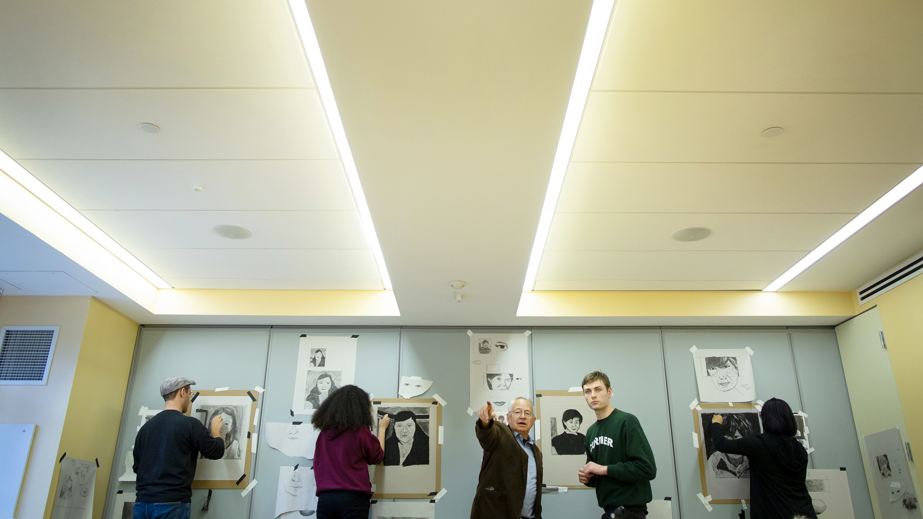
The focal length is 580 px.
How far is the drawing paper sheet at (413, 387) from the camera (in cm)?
468.4
